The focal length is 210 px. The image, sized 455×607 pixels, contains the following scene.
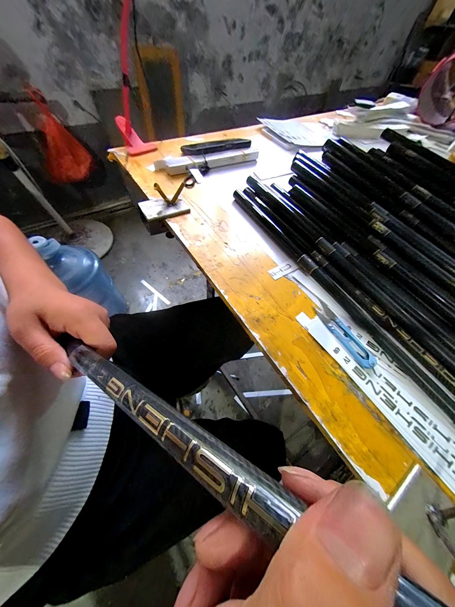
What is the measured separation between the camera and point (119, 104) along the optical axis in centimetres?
108.3

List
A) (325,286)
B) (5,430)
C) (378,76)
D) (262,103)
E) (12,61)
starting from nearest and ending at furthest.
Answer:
(5,430) < (325,286) < (12,61) < (262,103) < (378,76)

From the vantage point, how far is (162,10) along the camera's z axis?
0.955 meters

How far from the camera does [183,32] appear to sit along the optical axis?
1.063 m

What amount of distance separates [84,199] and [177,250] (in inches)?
27.35

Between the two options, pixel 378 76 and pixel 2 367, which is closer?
pixel 2 367

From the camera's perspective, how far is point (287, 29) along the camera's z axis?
1288 millimetres

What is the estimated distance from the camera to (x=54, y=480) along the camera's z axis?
0.228 m

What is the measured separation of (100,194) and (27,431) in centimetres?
154.0

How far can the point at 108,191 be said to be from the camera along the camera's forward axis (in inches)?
52.50

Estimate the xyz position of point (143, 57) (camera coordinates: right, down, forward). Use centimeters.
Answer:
(-43.1, -126.5, 105.5)

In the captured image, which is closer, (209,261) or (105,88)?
(209,261)

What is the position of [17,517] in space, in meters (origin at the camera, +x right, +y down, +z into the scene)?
(-0.210, 0.213, 0.205)

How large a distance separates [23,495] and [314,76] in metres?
2.474

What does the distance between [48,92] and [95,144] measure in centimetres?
24.9

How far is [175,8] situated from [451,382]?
5.614 feet

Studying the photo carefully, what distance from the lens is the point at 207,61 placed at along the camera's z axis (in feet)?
3.847

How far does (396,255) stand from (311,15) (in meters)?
2.014

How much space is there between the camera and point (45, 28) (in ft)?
2.680

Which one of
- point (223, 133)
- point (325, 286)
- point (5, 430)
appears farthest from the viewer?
point (223, 133)

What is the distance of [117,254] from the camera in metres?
1.215

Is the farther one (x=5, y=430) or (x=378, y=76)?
(x=378, y=76)

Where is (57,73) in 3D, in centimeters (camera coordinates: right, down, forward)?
(-75.2, -101.7, 90.8)
